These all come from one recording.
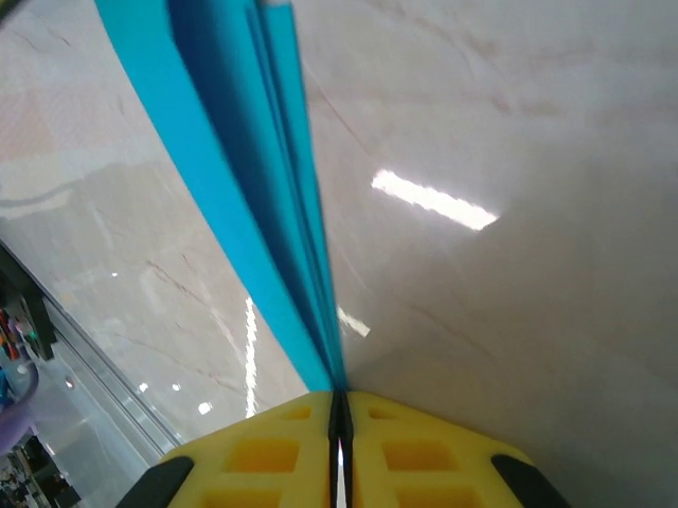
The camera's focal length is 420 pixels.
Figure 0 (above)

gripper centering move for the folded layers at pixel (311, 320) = left: 0.01m, up: 0.02m
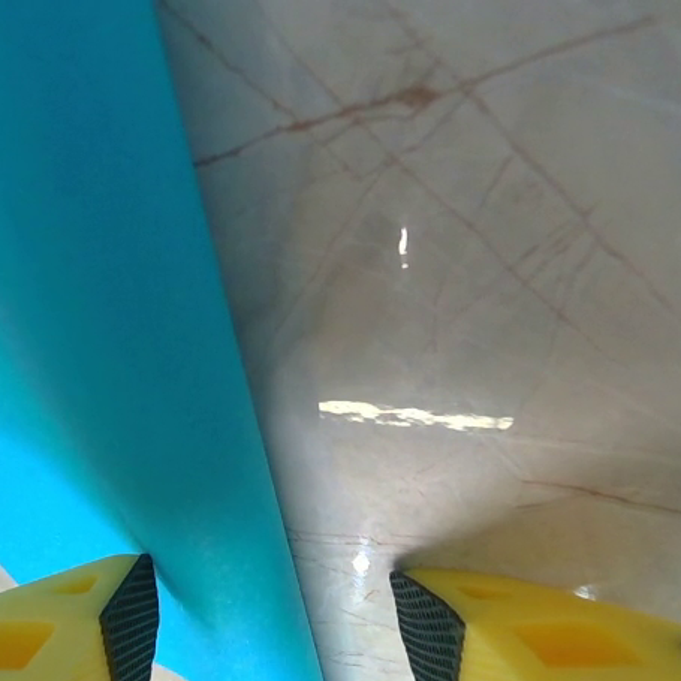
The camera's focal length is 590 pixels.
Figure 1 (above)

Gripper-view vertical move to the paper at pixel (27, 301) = up
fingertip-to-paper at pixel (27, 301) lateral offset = left: 0.03m
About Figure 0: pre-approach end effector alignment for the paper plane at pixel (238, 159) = left: 0.02m, up: 0.05m
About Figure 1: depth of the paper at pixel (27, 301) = 0.07m
